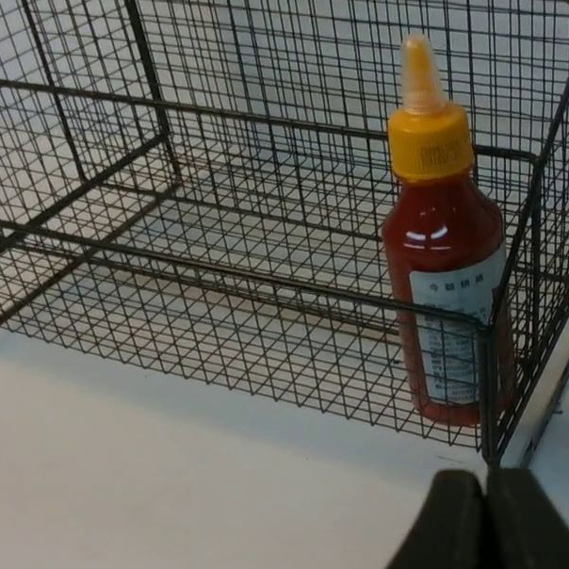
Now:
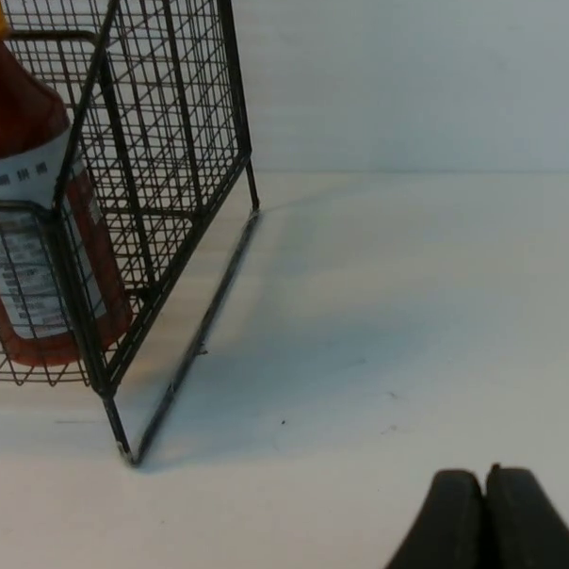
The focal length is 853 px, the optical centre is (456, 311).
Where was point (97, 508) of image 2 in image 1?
hidden
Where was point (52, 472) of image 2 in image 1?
hidden
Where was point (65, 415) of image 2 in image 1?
[443, 451]
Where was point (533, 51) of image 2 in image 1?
out of view
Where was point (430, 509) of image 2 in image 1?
on the gripper
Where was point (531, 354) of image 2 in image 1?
out of view
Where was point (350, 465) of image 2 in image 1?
out of view
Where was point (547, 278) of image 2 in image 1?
out of view
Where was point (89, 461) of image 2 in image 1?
hidden
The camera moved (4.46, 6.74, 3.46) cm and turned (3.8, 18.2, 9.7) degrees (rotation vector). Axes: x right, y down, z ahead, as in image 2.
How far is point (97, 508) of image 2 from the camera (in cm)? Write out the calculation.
Same point in image 1: hidden, so can't triangulate
Estimated depth ~ 33.5 cm
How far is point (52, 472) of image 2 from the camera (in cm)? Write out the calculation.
Same point in image 1: hidden, so can't triangulate
Estimated depth ~ 35.3 cm
